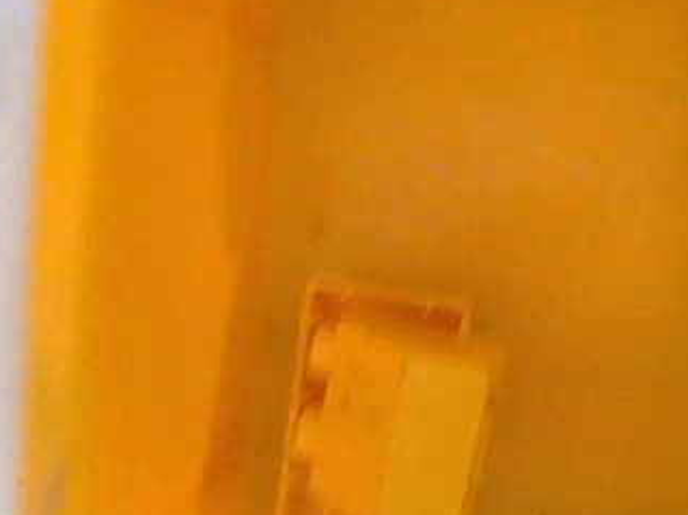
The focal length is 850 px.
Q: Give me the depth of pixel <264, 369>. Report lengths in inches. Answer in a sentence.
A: The depth is 7.4 inches.
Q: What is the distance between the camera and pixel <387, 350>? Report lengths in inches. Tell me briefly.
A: Looks like 5.5 inches.
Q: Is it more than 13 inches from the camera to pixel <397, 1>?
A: No.
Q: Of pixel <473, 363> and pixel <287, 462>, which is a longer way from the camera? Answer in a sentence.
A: My answer is pixel <287, 462>.
